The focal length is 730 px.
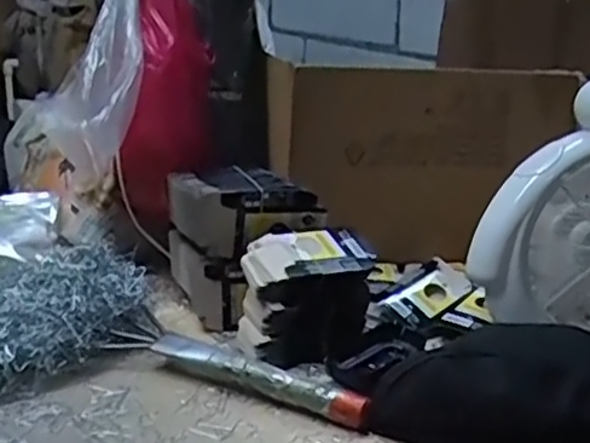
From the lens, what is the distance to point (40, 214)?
0.920 meters

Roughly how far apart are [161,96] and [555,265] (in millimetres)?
447

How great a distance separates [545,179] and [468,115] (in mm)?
188

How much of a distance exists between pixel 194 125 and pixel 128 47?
11.6cm

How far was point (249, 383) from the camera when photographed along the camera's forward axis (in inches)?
25.17

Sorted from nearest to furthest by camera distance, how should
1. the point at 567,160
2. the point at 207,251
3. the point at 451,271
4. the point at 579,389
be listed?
the point at 579,389 → the point at 567,160 → the point at 207,251 → the point at 451,271

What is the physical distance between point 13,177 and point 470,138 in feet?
2.202

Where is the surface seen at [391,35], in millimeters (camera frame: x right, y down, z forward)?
(312, -601, 2412)

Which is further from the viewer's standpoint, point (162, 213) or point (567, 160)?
point (162, 213)

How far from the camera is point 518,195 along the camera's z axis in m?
0.704

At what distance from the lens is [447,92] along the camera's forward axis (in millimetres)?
829

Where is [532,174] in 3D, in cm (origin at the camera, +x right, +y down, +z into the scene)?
(22.3, -4.3, 69.1)

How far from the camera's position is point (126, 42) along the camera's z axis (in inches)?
29.41

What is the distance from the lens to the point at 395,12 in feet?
7.484

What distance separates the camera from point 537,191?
0.705 m

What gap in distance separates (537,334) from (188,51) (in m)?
0.457

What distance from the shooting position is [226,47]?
829 millimetres

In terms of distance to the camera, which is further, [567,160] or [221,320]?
[221,320]

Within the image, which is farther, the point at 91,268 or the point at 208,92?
the point at 208,92

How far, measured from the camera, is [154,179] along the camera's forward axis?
2.734 ft

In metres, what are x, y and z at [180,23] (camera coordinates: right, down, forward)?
(-0.122, -0.210, 0.793)

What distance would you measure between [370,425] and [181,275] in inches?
12.44

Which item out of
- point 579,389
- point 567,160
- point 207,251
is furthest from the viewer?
point 207,251
